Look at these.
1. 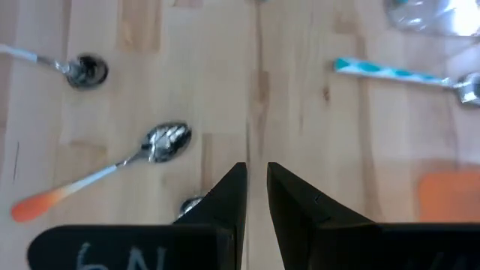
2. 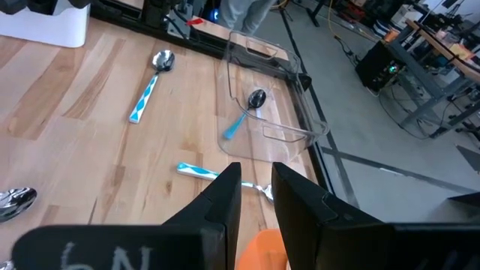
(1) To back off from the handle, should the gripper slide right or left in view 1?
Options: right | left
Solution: left
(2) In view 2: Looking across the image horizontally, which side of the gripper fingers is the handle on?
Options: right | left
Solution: left
